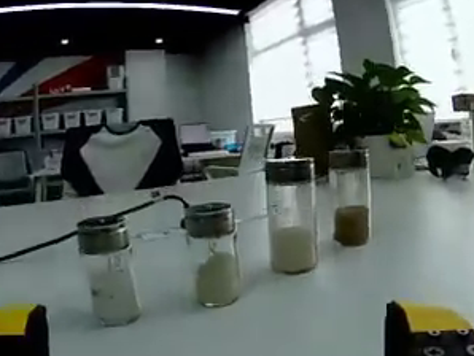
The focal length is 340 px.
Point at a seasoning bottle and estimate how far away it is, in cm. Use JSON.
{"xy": [288, 175], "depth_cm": 33.4}
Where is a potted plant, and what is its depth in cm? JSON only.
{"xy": [376, 108], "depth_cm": 92.1}
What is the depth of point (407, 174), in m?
0.872
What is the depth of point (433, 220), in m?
0.455
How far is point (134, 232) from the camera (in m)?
0.556
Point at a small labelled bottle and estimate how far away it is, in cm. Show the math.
Position in the image: (210, 223)
Edges: (193, 258), (235, 252)
Apparent size = sqrt((235 - 193)**2 + (258 - 252)**2) = 42 px
Actual size ~ 3.8 cm
Depth = focal length * actual size / apparent size = 340 * 3.8 / 42 = 30.8 cm
